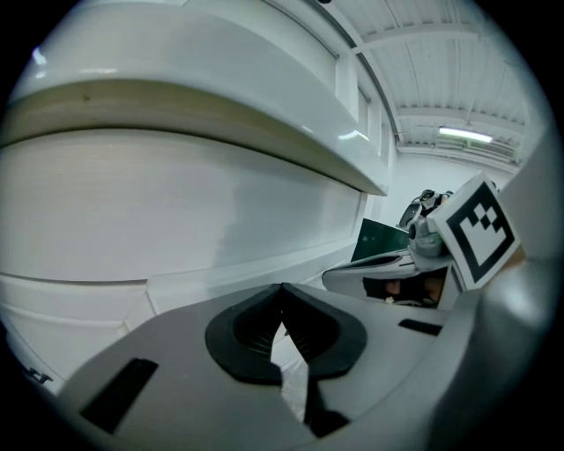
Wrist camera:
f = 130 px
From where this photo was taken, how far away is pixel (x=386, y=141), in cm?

198.1 cm.

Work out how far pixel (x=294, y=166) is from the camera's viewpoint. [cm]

12.3 cm.

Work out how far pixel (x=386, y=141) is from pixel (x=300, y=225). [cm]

324.1 cm.

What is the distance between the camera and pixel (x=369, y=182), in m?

0.152 m.

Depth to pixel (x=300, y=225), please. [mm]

140 mm.

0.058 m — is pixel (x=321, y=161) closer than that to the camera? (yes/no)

No.

